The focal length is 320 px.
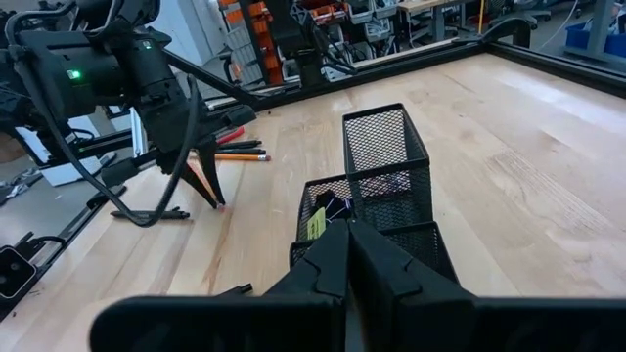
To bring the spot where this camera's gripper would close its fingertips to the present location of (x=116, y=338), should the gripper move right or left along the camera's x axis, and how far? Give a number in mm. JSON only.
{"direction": "left", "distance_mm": 32}

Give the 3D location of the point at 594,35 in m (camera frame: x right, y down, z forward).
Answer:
(2.111, -1.063, 2.344)

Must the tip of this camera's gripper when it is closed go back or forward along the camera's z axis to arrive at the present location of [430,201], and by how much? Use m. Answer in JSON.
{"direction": "forward", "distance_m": 0.103}

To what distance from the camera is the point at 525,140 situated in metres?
0.36

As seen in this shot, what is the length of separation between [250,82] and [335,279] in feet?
9.31

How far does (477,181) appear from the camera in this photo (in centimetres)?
31.8

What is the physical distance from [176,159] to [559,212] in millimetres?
375

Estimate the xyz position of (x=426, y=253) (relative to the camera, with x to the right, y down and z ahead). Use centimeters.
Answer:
(8.5, 5.8, 23.6)

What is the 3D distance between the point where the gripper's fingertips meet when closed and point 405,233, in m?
0.13

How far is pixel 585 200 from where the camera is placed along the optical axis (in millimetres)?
264

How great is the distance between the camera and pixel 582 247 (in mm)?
228

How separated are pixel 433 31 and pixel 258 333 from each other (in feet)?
9.34

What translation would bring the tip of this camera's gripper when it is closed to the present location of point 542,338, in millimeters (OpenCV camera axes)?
(14, -1, -75)

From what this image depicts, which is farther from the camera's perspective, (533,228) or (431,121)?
(431,121)

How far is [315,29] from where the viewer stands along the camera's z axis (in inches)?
24.01

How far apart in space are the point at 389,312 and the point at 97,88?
33.9cm

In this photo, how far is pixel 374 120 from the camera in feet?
0.92

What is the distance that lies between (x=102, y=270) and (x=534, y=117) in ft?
1.79

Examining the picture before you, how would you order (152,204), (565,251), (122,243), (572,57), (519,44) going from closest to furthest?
(565,251), (122,243), (152,204), (519,44), (572,57)

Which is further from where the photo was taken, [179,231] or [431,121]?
[431,121]

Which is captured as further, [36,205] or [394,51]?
[36,205]

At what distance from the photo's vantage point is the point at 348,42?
2.21 metres

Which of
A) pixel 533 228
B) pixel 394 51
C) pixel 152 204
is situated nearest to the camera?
pixel 533 228

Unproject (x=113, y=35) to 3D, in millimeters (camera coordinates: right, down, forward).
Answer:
(-192, -135, 298)

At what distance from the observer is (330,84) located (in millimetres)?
670

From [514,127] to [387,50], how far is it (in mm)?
1985

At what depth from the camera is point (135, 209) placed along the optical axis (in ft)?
1.46
